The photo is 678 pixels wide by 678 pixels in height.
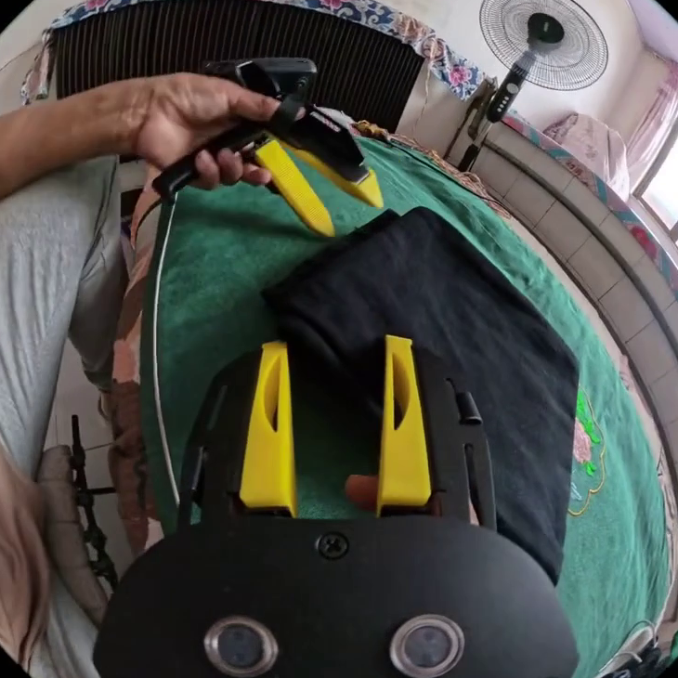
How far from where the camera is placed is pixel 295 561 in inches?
1.69

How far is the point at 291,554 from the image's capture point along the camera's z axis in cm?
4.4

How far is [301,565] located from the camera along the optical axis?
0.042 meters

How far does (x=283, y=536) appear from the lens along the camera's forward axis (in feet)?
0.156
